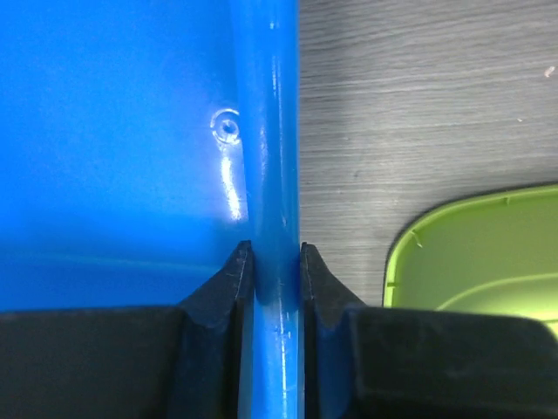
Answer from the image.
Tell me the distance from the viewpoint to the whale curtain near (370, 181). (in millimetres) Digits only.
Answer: whale curtain not visible
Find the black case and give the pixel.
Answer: not in view
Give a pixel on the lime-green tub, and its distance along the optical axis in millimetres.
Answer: (471, 253), 205 millimeters
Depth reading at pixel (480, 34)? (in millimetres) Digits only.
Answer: 188
